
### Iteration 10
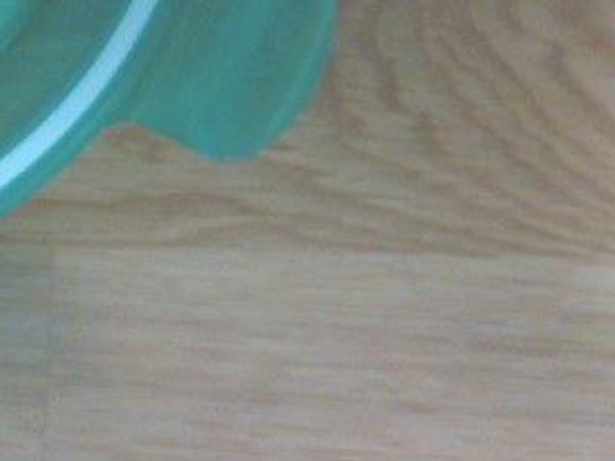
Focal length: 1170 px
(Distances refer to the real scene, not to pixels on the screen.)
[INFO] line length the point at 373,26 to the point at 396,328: 5.3 centimetres.
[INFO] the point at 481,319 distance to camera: 20.2 centimetres.
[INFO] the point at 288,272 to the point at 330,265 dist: 0.8 centimetres.

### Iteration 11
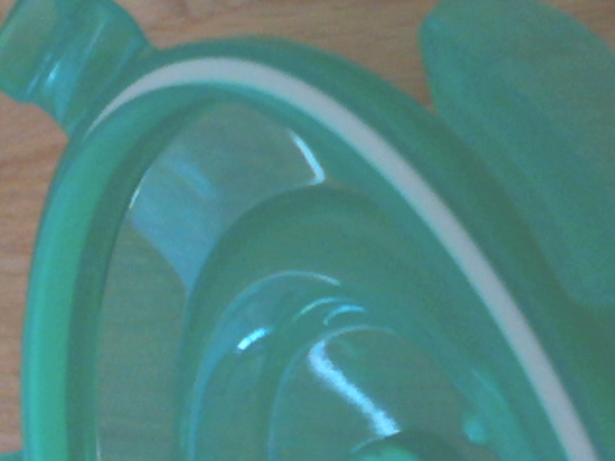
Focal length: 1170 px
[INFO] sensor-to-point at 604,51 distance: 15.9 centimetres.
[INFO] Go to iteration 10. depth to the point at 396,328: 20.3 centimetres.
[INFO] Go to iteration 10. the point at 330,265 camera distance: 20.4 centimetres.
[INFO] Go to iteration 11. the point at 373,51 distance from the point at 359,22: 0.6 centimetres.
